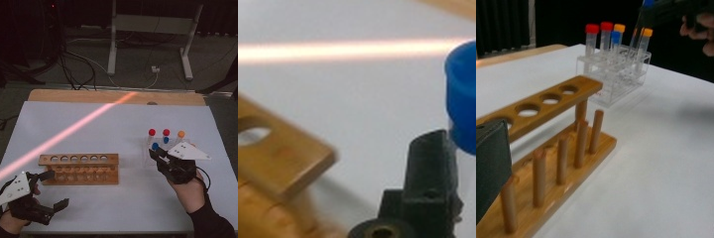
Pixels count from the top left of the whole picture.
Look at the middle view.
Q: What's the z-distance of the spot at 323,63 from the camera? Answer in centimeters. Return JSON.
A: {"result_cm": 43.2}
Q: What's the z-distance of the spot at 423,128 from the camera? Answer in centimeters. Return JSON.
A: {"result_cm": 34.7}
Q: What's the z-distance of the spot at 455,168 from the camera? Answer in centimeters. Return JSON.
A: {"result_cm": 7.6}
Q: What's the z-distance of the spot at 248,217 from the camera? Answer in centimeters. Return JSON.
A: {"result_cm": 27.6}
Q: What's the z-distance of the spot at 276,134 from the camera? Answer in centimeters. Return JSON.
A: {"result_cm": 22.5}
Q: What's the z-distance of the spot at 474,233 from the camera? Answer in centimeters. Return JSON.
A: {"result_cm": 8.3}
